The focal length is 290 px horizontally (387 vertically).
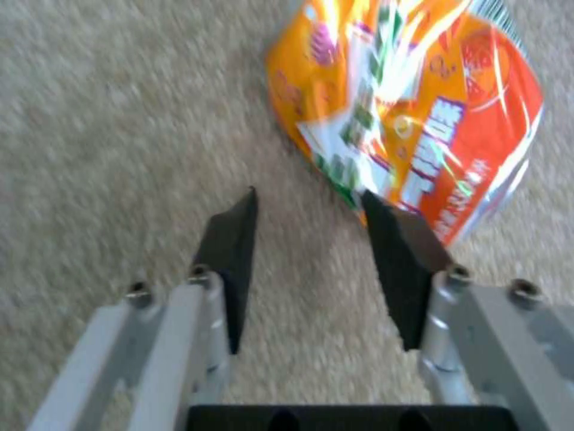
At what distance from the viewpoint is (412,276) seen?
0.292ft

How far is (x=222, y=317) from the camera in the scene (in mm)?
81

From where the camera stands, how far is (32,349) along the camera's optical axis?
0.101 metres

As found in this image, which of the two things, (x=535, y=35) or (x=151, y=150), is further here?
(x=535, y=35)

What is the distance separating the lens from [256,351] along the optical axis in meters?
0.127

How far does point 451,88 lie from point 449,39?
0.016m

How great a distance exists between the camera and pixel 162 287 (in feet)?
0.380

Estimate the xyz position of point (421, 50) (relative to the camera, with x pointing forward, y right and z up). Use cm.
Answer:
(12.7, 6.0, 5.4)

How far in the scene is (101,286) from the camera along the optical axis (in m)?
0.109

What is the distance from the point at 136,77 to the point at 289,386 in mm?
120

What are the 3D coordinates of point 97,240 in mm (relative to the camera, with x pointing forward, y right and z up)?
(110, -72, -8)

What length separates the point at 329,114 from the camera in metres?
0.127

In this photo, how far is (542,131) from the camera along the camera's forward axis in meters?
0.224

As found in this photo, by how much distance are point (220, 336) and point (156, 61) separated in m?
0.095

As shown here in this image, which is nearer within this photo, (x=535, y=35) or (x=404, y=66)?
(x=404, y=66)

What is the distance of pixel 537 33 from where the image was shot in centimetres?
23.8

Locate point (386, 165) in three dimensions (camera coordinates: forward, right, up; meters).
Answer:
(0.129, 0.044, 0.016)

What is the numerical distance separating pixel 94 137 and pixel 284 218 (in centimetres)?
8.2

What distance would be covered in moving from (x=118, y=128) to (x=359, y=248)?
118 millimetres

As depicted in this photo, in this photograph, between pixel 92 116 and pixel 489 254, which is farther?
pixel 489 254
